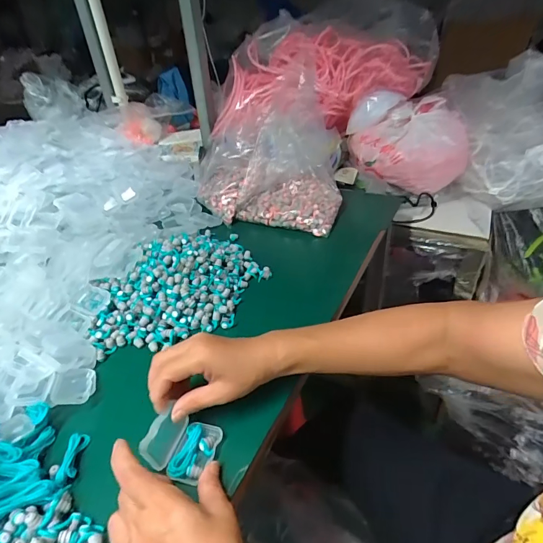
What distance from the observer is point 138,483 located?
0.28 metres

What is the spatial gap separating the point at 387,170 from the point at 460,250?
0.23 metres

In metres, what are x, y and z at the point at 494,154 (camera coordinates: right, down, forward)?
(0.508, -0.267, 0.864)

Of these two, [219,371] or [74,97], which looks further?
[74,97]

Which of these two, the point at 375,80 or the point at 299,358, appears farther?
the point at 375,80

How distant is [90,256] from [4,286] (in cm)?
13.7

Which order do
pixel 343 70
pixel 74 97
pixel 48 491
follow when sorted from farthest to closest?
pixel 74 97 > pixel 343 70 > pixel 48 491

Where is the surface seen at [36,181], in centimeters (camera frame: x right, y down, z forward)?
(-44.5, -17.0, 71.7)

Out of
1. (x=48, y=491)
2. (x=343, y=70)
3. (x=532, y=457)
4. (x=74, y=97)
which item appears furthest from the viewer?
(x=74, y=97)

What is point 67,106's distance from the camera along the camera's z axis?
3.634 feet

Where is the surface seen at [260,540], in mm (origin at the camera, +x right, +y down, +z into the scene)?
(-22, 556, 783)

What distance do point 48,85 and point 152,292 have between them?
37.03 inches

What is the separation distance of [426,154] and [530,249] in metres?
0.31

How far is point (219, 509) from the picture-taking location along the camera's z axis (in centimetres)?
28.7

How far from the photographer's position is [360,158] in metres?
0.86

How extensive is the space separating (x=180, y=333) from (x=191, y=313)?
3.0 centimetres

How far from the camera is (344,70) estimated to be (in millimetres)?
847

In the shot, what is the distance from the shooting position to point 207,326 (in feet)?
1.61

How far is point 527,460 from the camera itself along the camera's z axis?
72.6 centimetres

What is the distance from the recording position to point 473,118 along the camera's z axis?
845mm

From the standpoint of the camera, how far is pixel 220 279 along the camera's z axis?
1.785 feet

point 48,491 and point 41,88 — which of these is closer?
point 48,491

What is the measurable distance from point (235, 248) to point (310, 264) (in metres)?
0.26
